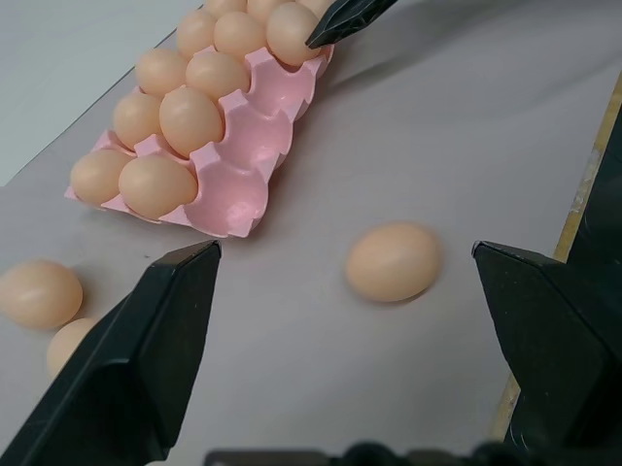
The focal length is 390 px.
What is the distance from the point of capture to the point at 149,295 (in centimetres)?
6.7

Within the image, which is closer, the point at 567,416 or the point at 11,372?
the point at 567,416

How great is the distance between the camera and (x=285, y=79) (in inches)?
10.59

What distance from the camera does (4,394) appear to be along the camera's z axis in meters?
0.213

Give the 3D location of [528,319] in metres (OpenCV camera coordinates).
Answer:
(0.045, 0.018, 0.079)

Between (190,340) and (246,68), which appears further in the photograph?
(246,68)

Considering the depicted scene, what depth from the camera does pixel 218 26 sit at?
272 millimetres

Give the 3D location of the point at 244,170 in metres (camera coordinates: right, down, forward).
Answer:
(-0.041, -0.040, 0.234)

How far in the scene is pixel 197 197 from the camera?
0.752 ft

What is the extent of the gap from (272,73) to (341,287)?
161mm

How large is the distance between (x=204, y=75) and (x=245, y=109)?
3.6 cm

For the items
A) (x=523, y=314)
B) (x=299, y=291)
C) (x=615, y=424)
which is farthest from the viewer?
(x=299, y=291)

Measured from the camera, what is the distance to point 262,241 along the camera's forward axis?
9.10 inches

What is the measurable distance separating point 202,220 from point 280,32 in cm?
13.8

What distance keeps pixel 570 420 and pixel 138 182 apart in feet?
0.707

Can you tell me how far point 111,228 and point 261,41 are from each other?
0.169m

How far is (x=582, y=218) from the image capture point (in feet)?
0.680

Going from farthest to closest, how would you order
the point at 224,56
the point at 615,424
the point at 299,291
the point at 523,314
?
the point at 224,56, the point at 299,291, the point at 523,314, the point at 615,424

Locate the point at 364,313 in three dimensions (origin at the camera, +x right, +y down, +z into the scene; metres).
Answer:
(0.028, 0.040, 0.196)

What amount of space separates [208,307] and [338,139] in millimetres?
194

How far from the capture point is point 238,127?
0.248 m

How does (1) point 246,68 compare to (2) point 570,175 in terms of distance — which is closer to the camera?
(2) point 570,175

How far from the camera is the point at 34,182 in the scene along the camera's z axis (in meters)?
0.299
